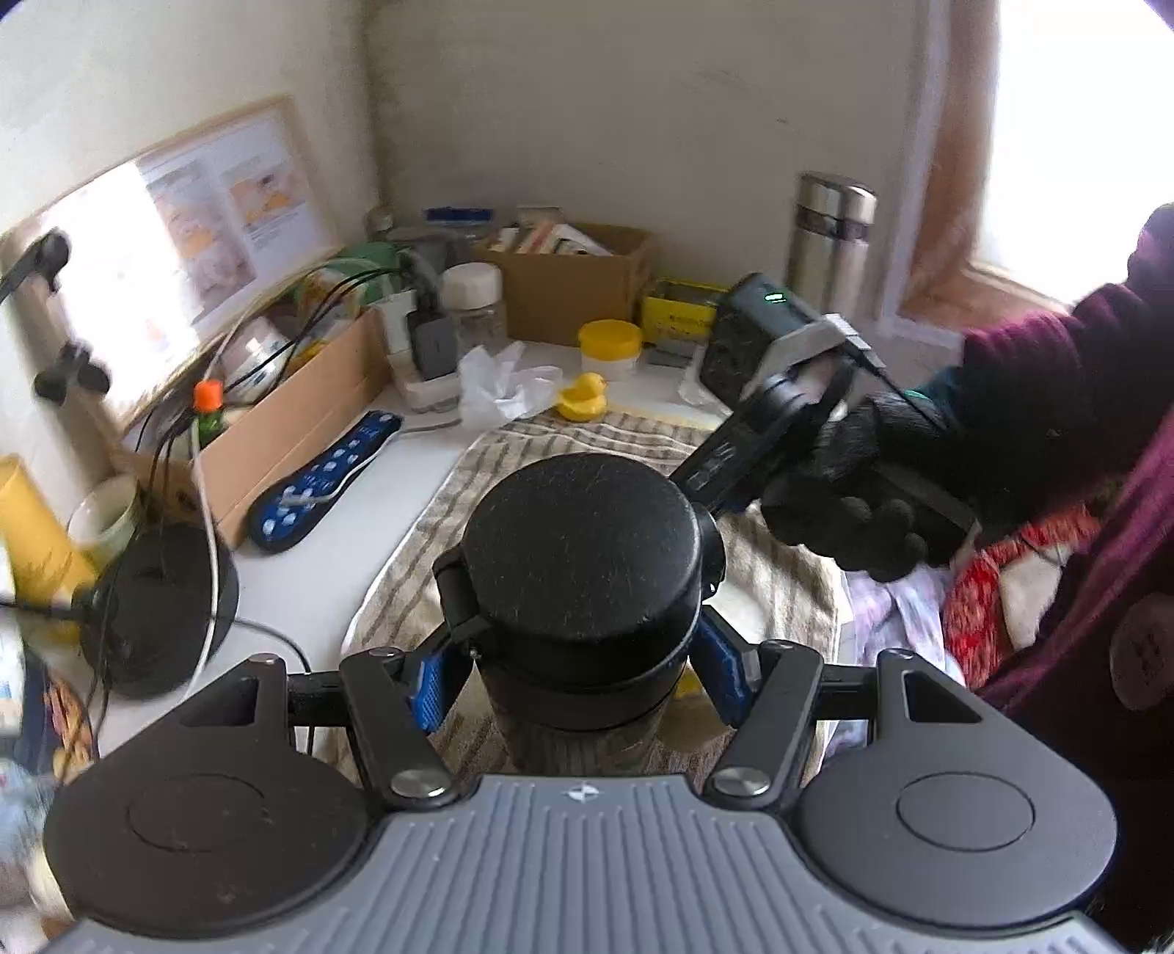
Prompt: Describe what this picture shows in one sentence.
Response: A gripper holds a black-lidded container over a cluttered white table with a striped cloth, while a person in a dark purple sleeve and black glove holds a device on the right.

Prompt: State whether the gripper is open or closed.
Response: Closed around an object

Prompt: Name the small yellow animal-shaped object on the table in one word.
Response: Duck

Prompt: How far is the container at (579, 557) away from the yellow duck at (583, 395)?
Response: 40.7 cm

